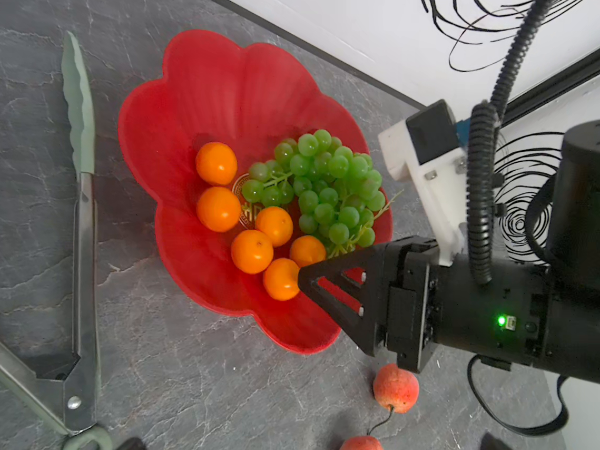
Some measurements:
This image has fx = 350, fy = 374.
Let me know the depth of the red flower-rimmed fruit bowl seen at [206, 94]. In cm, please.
about 30.0 cm
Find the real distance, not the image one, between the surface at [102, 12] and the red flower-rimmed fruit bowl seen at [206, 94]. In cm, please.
about 9.8 cm
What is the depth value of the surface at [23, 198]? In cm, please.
about 22.2 cm
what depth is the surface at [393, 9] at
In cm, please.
about 49.1 cm
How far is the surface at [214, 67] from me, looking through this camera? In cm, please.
about 30.0 cm
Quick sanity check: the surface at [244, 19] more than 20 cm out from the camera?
yes
